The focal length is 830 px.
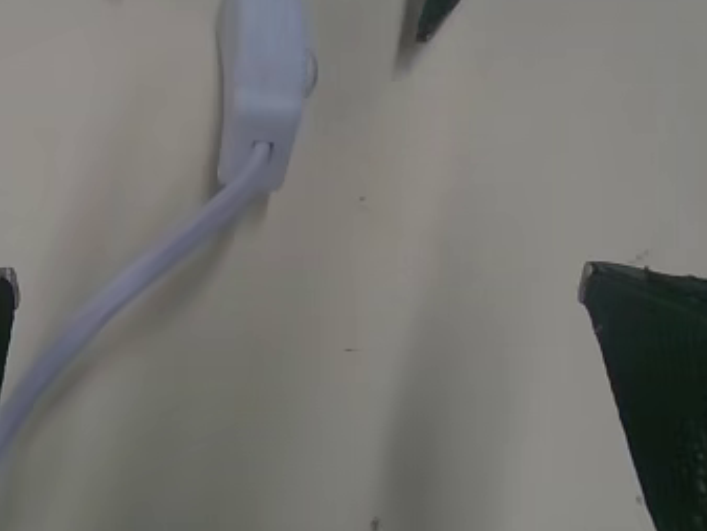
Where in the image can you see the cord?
(118, 289)

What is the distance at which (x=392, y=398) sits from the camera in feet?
0.559

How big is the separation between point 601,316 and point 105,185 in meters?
0.116

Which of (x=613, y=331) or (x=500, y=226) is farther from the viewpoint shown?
(x=500, y=226)

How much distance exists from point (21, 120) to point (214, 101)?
0.046 metres

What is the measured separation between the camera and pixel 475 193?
0.187 m

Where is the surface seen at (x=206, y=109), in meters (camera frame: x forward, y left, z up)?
(0.188, 0.034, 0.036)

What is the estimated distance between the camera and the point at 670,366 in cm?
8.9

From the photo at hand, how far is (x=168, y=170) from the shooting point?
0.182 meters

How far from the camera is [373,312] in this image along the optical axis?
6.93 inches

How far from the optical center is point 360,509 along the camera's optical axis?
163 mm

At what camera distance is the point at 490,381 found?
0.173m

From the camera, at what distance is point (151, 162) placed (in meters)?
0.183

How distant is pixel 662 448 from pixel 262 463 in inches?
3.53

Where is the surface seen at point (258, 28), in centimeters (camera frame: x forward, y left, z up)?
(18.3, 2.1, 5.4)

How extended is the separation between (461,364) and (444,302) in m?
0.014

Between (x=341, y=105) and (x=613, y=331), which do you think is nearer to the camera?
(x=613, y=331)
